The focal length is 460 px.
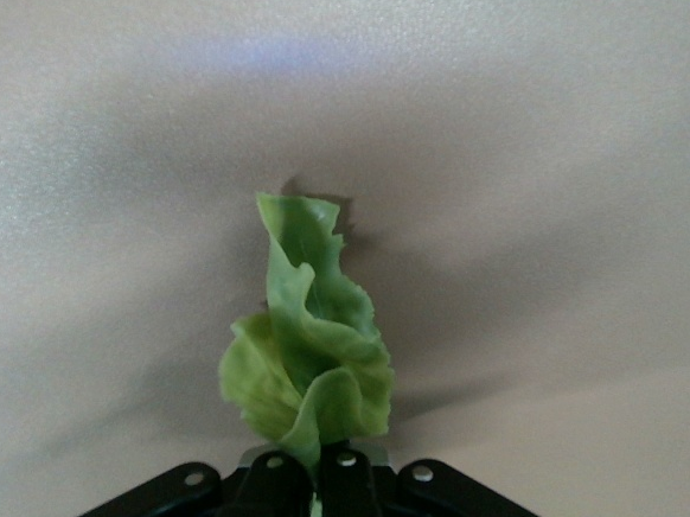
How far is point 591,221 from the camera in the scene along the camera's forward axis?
13.1 cm

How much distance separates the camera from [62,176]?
0.425 ft

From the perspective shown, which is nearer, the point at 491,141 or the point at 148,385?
the point at 491,141

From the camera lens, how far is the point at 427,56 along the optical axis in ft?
0.378

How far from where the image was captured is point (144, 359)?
0.501ft

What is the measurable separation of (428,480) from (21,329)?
13.5cm

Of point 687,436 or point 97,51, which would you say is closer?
point 97,51

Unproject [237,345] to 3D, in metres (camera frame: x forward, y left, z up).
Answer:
(0.124, 0.029, -0.023)

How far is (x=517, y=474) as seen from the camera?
0.553 feet

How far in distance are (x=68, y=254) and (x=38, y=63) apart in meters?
0.053

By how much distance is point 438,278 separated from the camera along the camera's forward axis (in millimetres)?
139

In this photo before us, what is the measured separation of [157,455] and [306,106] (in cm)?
13.6

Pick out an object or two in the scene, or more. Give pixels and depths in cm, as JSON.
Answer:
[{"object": "lettuce", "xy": [307, 353], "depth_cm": 12.5}]

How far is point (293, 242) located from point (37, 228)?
7.7 centimetres

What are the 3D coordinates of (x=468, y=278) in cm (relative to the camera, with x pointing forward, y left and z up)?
(13.9, -3.8, -0.6)

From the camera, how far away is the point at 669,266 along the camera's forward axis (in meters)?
0.135

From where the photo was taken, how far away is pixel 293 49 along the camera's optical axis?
115 mm
